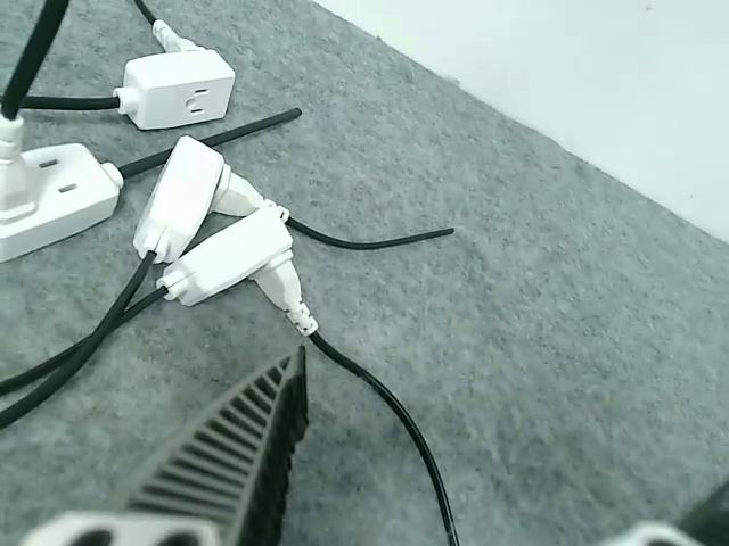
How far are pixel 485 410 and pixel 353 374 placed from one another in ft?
0.27

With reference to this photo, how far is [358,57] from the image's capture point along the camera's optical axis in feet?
1.25

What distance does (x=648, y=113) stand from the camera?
0.48 meters

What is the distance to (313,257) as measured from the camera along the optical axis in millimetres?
265

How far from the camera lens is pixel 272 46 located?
0.33m

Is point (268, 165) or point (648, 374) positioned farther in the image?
point (648, 374)

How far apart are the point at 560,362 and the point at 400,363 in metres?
0.13

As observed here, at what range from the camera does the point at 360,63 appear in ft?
1.24

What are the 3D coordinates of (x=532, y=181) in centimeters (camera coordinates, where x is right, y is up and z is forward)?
(14.4, 7.9, 43.4)

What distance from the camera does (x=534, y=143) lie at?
471 mm

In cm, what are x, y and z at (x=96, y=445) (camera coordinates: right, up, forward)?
(-8.9, -5.7, 17.3)

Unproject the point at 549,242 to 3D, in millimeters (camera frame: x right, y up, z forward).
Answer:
(146, 25, 400)

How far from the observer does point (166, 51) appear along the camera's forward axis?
27.1 cm

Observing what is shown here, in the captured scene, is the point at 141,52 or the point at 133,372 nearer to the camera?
the point at 133,372

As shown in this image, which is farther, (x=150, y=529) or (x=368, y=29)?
(x=368, y=29)

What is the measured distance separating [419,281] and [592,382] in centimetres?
14.3

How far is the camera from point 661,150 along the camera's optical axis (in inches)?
20.30

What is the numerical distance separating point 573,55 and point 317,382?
36.8 cm

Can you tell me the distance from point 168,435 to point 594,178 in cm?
46.4

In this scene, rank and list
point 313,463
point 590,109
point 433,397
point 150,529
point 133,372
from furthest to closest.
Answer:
1. point 590,109
2. point 433,397
3. point 313,463
4. point 133,372
5. point 150,529

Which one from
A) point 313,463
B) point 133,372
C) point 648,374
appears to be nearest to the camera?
point 133,372

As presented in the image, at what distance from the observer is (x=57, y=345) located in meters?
0.18

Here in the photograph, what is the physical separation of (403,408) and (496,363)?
0.08 meters
